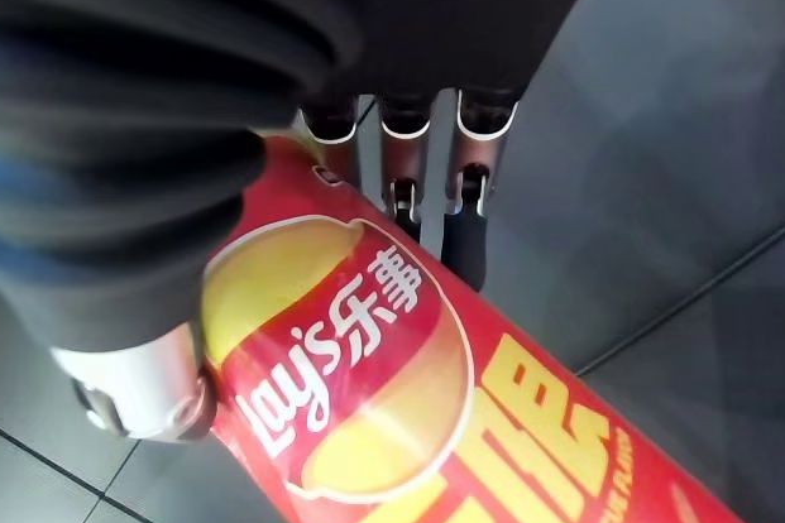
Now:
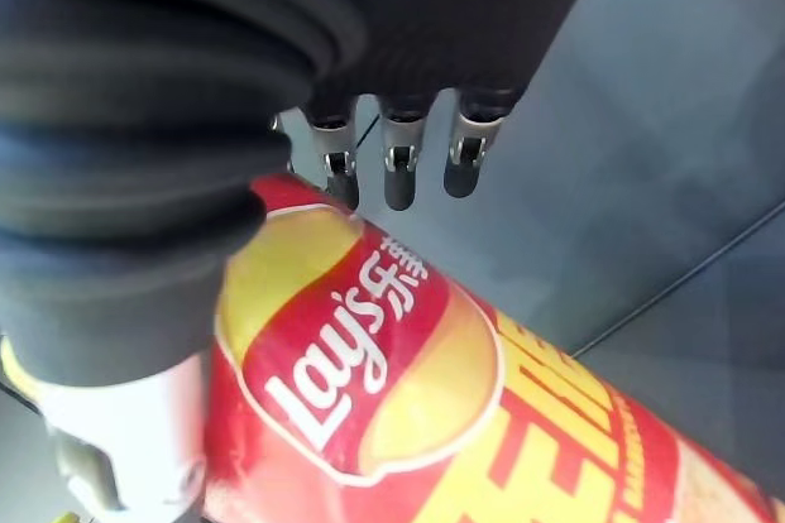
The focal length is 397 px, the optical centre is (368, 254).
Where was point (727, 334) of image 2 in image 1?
[724, 373]
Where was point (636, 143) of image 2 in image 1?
[633, 159]
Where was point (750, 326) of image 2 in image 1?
[749, 366]
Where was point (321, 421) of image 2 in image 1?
moved
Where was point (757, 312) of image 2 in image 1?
[757, 351]
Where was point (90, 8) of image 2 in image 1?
on the gripper
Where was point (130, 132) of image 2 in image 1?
on the gripper
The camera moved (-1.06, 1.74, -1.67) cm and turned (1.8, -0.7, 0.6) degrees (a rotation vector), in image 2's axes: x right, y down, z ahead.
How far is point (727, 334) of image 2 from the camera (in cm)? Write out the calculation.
Same point in image 1: (724, 373)
Lens distortion: small
Without the rotation = (724, 373) rotated by (-1.8, 0.7, -0.6) degrees = (738, 384)
Disparity in y = 384 − 334 = 50 px
Pixels from centre = 384 − 254 = 130 px
Depth = (focal length × move down − pixels from centre × move ahead) / disparity = (397 × 1.74 − 130 × (-1.67)) / 50 = (690.78 − (-217.1)) / 50 = 907.88 / 50 = 18.2 cm
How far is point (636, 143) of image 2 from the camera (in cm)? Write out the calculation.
Same point in image 1: (633, 159)
Lens distortion: small
Without the rotation = (633, 159) rotated by (-1.8, 0.7, -0.6) degrees = (637, 169)
Disparity in y = 169 − 143 = 26 px
Pixels from centre = 169 − 254 = -85 px
Depth = (focal length × move down − pixels from centre × move ahead) / disparity = (397 × 1.74 − (-85) × (-1.67)) / 26 = (690.78 − 141.95) / 26 = 548.83 / 26 = 21.1 cm
